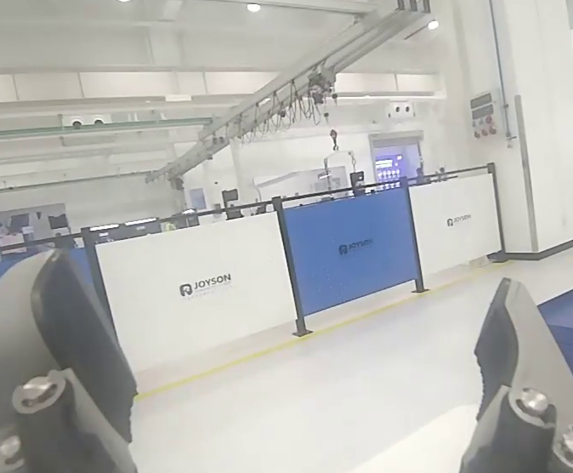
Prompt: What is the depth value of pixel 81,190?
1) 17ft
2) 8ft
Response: 1)

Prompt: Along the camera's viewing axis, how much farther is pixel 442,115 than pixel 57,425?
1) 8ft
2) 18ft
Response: 2)

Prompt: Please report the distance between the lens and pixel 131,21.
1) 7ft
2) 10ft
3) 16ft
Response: 3)

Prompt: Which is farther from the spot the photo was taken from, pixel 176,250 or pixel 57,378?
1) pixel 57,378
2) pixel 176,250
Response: 2)

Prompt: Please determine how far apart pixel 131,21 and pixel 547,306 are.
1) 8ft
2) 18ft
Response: 2)

